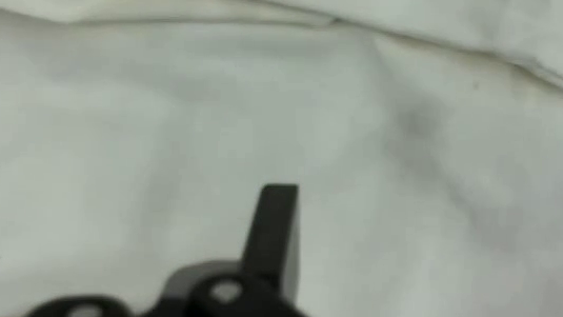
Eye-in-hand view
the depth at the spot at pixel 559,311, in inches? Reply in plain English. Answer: The depth of the spot at pixel 559,311 is 10.1 inches.
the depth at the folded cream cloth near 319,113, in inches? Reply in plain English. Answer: The depth of the folded cream cloth near 319,113 is 9.5 inches.
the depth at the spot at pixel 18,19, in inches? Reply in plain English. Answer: The depth of the spot at pixel 18,19 is 8.7 inches.
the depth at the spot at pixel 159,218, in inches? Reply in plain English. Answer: The depth of the spot at pixel 159,218 is 9.4 inches.
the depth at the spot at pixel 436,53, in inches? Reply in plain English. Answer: The depth of the spot at pixel 436,53 is 9.6 inches.
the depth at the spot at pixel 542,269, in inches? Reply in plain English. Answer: The depth of the spot at pixel 542,269 is 10.0 inches.
